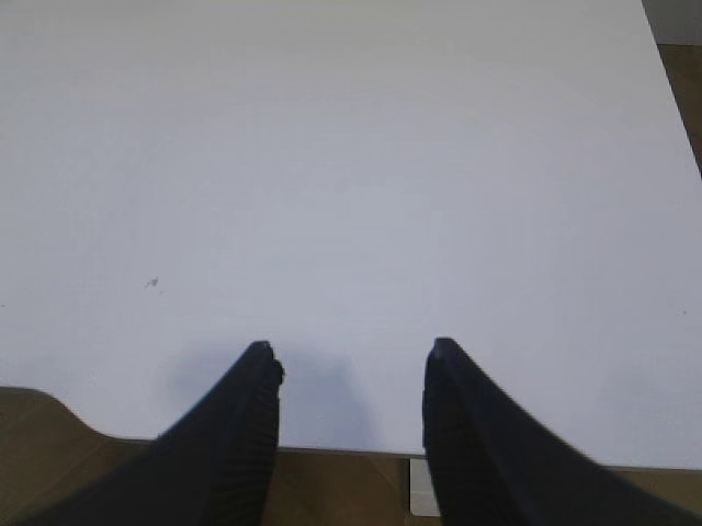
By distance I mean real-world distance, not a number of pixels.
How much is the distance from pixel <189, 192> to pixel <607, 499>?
0.363 meters.
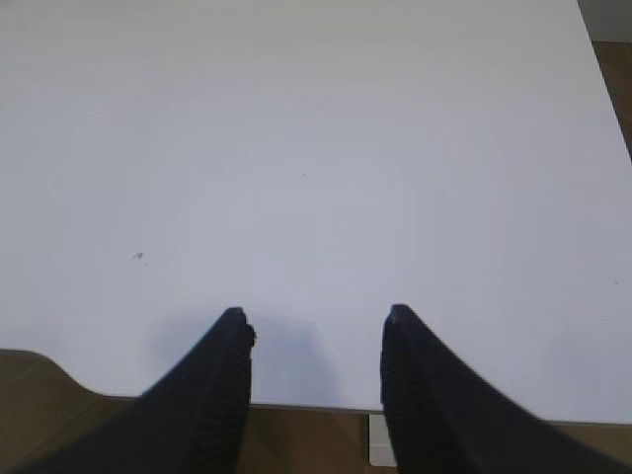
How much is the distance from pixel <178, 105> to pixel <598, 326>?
0.370 meters.
